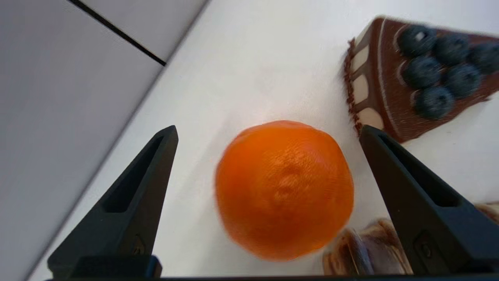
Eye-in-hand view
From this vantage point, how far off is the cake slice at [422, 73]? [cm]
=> 12.4 cm
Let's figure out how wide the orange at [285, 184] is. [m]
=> 0.065 m
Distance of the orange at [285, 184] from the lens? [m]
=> 0.109 m
